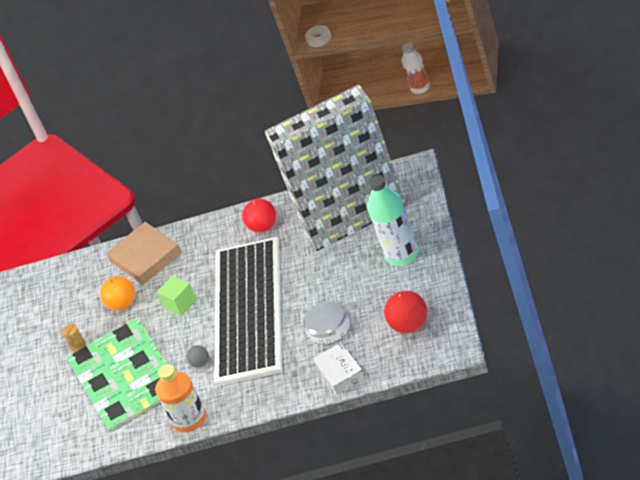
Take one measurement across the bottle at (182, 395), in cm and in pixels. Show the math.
Physical size: about 6.6 cm
Endpoints: (163, 405), (195, 389)
Size in pixels = sqrt((195 - 163)^2 + (405 - 389)^2) = 36 px
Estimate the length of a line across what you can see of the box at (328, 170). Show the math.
Physical size: about 20.8 cm
Endpoints: (288, 187), (386, 148)
Size in pixels = sqrt((386 - 288)^2 + (187 - 148)^2) = 105 px
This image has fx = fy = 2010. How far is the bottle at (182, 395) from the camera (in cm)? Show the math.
Distance from the camera = focal length * physical size / size in pixels = 2010 * 6.6 / 36 = 368.5 cm
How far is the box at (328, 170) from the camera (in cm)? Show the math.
Distance from the camera = focal length * physical size / size in pixels = 2010 * 20.8 / 105 = 398.2 cm
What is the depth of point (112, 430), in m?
3.795
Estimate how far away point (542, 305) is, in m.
4.852
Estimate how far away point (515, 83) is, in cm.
544.9
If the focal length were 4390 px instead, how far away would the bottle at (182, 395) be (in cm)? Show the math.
Distance from the camera = focal length * physical size / size in pixels = 4390 * 6.6 / 36 = 804.8 cm
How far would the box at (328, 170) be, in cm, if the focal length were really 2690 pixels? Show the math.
Distance from the camera = focal length * physical size / size in pixels = 2690 * 20.8 / 105 = 532.9 cm
